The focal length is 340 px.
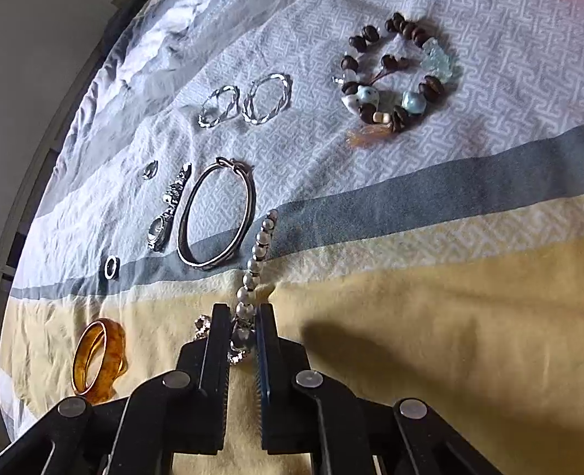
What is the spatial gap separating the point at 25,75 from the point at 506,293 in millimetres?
1926

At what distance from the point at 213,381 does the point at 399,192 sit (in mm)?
92

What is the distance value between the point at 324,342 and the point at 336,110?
112mm

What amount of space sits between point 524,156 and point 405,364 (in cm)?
8.1

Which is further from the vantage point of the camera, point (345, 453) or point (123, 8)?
point (123, 8)

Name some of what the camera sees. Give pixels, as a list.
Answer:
- bead bracelet (395, 73)
- silver bead chain (259, 251)

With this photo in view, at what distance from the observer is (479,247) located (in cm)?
9.7

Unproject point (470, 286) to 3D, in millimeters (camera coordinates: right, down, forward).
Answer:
(56, 15, 95)

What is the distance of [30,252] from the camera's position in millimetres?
590

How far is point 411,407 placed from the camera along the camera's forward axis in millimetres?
71

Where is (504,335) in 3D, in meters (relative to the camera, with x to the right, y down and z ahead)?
(0.064, 0.029, 0.082)

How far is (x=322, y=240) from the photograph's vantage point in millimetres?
138

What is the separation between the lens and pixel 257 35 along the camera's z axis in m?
0.238

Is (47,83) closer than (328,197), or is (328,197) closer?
(328,197)

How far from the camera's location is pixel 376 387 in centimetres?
10.0

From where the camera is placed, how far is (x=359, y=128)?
0.488 ft

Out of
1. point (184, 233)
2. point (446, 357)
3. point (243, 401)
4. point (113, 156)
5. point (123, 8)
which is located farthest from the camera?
point (123, 8)

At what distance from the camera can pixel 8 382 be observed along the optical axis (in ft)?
1.546
